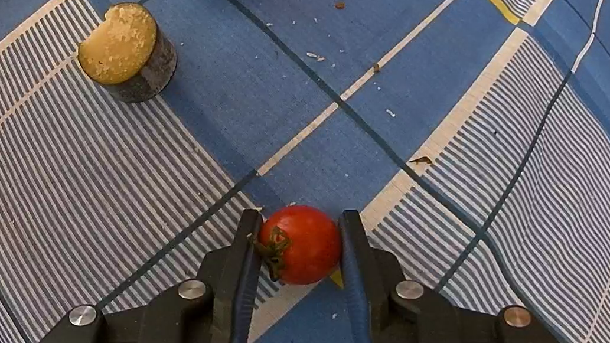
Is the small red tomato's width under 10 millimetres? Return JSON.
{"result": false}

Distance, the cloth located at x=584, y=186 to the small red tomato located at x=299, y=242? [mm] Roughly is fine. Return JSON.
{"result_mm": 149}

